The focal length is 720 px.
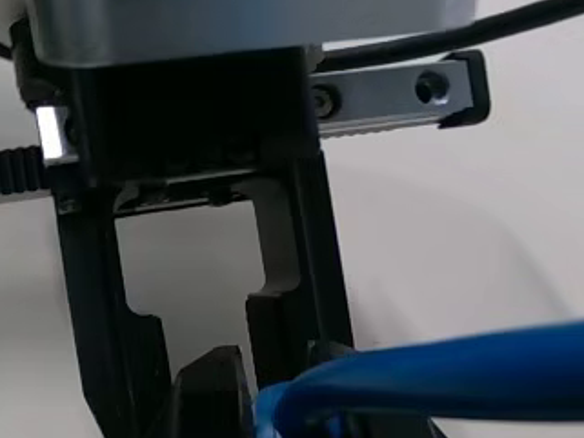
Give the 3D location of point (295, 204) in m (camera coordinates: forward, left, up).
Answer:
(0.127, 0.000, 0.002)

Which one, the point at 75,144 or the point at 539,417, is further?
the point at 75,144

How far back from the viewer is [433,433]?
7.5 centimetres

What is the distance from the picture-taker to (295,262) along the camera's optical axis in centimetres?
12.8

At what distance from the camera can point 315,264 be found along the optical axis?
0.127m

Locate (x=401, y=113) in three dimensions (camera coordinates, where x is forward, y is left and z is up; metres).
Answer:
(0.135, -0.019, 0.018)

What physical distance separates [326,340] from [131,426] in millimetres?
37

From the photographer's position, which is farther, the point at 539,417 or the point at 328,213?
the point at 328,213

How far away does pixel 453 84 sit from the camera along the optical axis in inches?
5.48

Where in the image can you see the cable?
(541, 377)

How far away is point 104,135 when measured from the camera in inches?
4.24

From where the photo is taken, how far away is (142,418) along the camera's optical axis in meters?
0.118

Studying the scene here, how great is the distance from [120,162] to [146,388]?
40mm

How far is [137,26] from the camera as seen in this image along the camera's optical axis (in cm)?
7.8

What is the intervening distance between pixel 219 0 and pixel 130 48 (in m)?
0.011

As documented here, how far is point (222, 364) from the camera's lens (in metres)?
0.083

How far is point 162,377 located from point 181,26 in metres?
0.070
